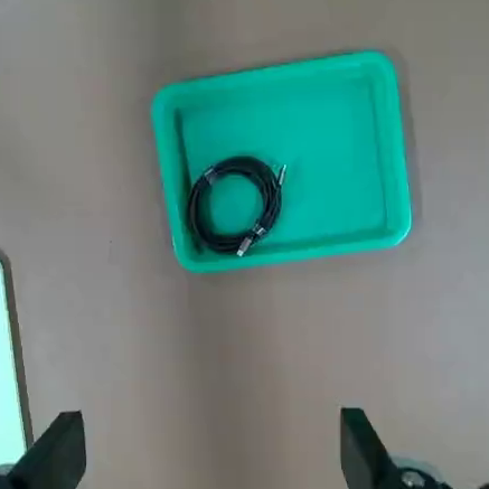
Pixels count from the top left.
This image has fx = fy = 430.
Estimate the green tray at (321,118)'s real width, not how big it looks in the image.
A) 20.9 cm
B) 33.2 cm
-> B)
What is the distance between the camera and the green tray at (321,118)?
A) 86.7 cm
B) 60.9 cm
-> B)
